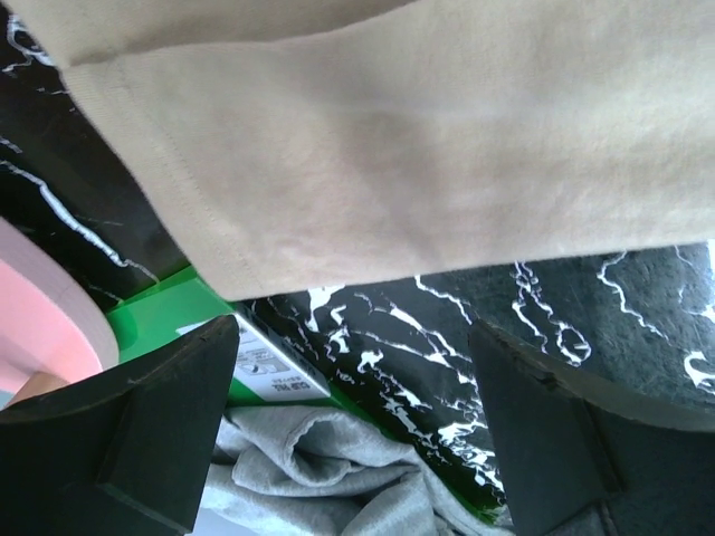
From the viewpoint of this photo, the spot at pixel x=131, y=461 is 3.0 in away.
Comparing how far the spot at pixel x=242, y=251 and the spot at pixel x=685, y=422 are from the camera, the nearer is the spot at pixel x=685, y=422.
The z-distance from the camera to the spot at pixel x=564, y=55 is 4.1 in.
By my estimate, the spot at pixel x=509, y=393 is 4.5 in from the camera.
